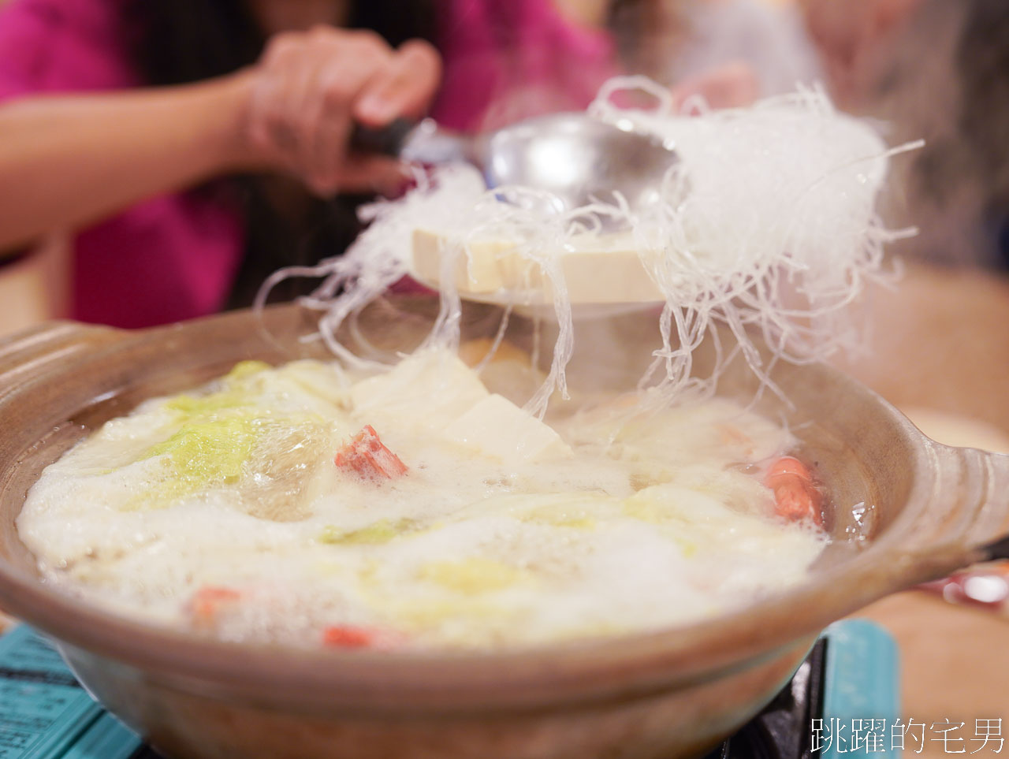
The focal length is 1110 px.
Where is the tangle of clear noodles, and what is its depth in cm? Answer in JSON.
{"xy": [694, 243], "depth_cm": 40.6}
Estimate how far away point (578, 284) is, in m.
0.389
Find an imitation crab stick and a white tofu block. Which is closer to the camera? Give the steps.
Imitation crab stick: pixel (370, 456), depth ~ 35.0 cm
White tofu block: pixel (523, 273), depth ~ 39.0 cm
Comparison: 35.0 < 39.0
Closer: imitation crab stick
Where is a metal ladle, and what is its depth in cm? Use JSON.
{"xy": [542, 155], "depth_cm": 47.1}
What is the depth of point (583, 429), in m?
0.394
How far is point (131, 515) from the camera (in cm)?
32.4
